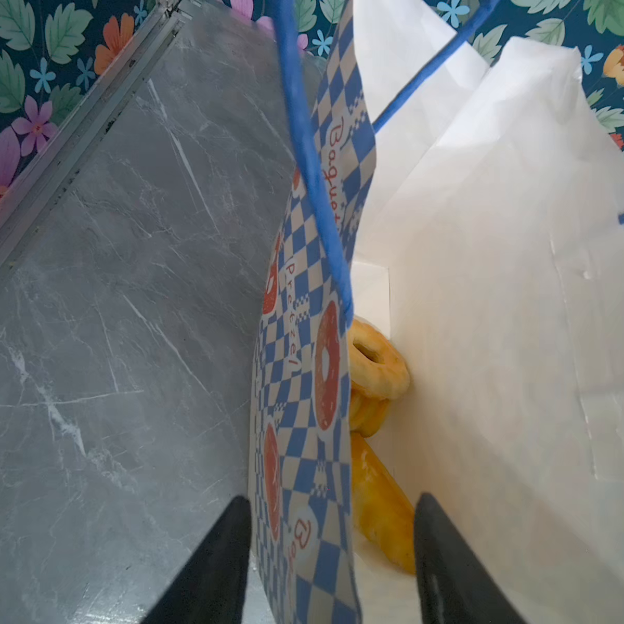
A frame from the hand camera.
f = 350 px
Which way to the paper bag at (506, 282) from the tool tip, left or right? right
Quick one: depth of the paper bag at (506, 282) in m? roughly 0.239 meters
